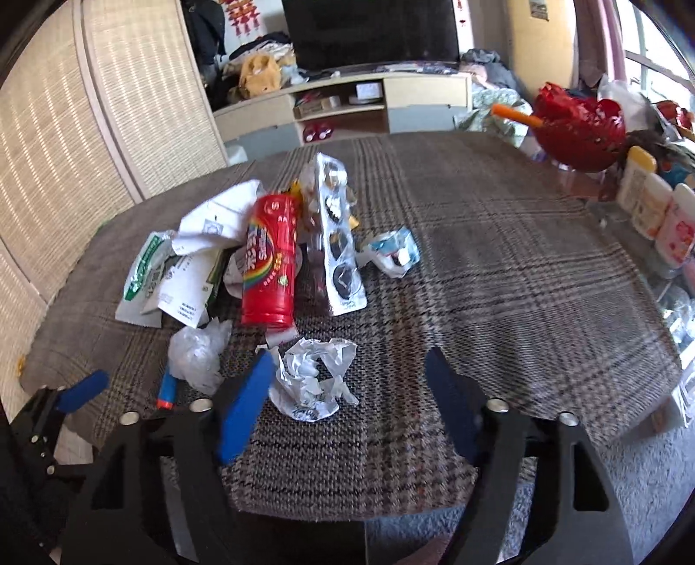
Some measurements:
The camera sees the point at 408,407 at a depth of 13.2cm.
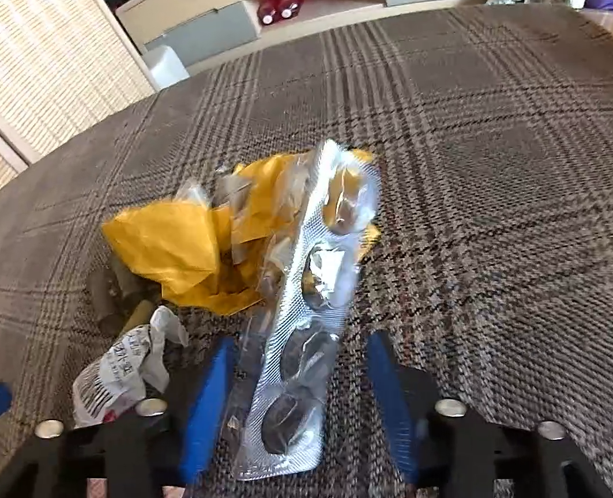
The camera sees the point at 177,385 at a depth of 8.4cm.
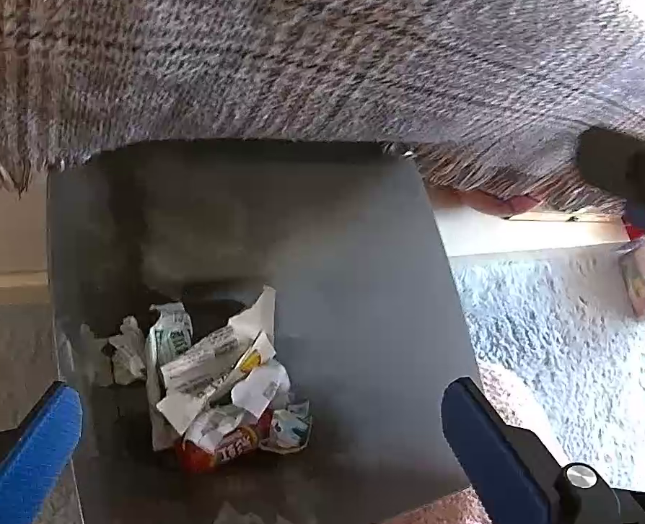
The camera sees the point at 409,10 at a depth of 12.8cm.
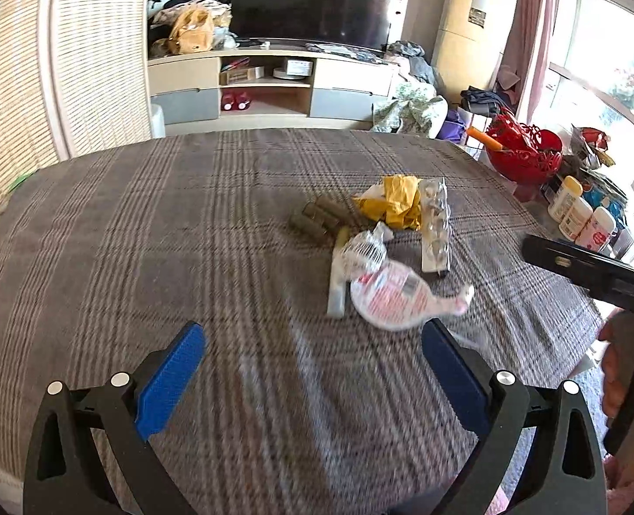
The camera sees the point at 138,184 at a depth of 29.3cm.
